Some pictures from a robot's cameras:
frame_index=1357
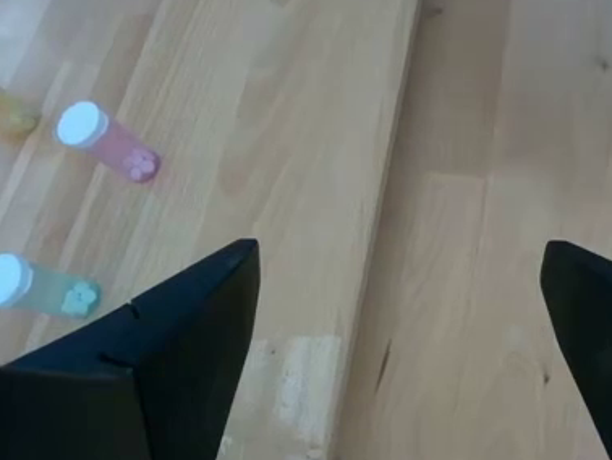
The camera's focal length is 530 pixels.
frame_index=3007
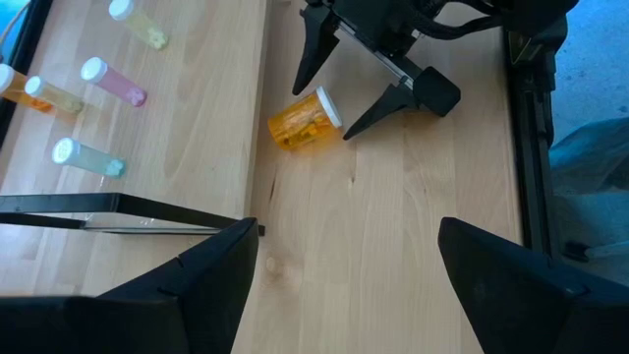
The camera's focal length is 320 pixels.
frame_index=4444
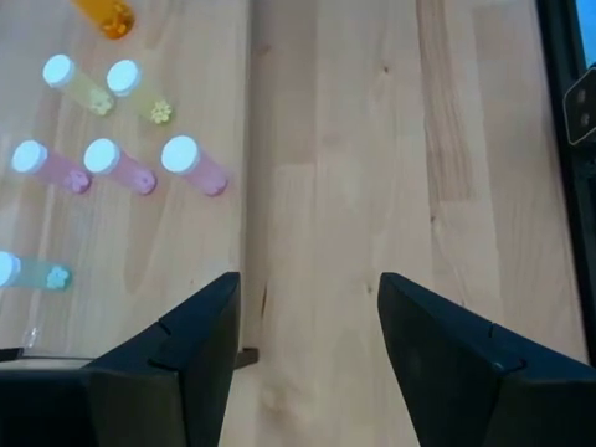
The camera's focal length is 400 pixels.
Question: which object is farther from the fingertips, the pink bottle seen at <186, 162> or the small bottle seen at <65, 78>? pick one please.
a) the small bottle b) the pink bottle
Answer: a

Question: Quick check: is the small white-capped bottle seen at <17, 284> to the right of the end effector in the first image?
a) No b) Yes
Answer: a

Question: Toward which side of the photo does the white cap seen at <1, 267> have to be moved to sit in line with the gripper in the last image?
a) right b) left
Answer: a

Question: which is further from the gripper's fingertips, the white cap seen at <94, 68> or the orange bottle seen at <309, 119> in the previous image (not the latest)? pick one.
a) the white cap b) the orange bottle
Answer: a

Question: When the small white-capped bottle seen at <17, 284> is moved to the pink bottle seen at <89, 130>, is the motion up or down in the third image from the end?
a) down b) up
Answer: b

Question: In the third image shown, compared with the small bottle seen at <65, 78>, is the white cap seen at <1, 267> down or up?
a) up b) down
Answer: b

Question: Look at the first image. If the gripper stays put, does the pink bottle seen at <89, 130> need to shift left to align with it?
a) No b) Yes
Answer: a

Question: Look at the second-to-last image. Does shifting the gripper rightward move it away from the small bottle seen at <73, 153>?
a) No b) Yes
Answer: b

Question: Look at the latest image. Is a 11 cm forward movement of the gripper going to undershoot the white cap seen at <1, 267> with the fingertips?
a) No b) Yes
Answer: b

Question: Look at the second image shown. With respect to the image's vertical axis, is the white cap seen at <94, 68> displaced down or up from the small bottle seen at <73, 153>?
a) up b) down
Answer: a

